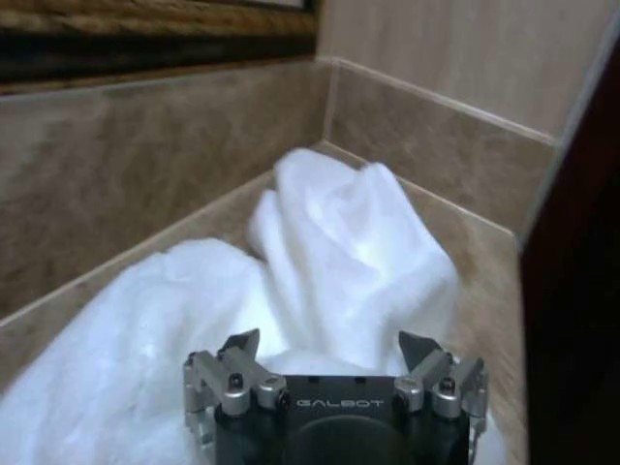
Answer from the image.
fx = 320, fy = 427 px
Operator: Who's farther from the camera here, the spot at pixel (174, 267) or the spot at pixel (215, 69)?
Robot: the spot at pixel (215, 69)
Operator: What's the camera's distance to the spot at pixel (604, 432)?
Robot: 65 cm
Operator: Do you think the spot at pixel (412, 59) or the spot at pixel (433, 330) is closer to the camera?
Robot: the spot at pixel (433, 330)
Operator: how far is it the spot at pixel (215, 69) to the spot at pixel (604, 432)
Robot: 89 cm
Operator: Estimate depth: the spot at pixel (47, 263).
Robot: 25 cm
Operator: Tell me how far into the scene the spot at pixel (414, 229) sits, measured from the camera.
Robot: 28 cm
